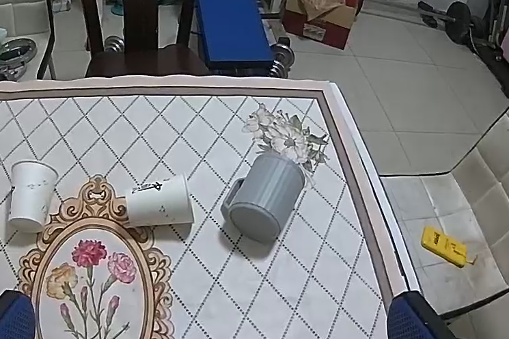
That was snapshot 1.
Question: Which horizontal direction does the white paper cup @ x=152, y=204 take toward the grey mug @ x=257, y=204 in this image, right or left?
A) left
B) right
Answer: B

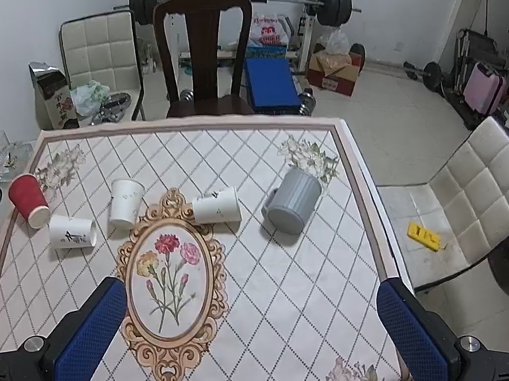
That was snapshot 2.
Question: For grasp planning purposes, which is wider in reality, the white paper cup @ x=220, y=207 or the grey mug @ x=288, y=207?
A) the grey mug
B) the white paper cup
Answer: A

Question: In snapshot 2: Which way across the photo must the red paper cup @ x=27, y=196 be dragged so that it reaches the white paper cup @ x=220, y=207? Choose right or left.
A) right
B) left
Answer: A

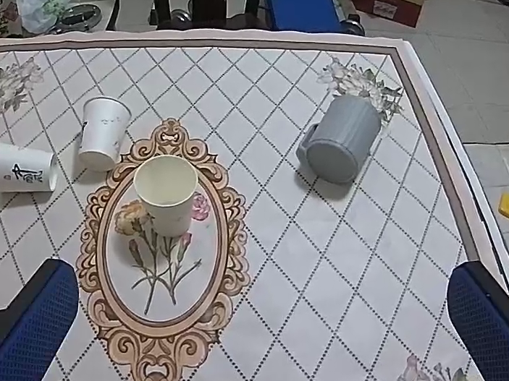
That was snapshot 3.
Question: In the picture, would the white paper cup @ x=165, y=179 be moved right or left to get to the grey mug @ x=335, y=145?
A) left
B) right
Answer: B

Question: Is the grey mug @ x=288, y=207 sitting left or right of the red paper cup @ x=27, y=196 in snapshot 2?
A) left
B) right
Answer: B

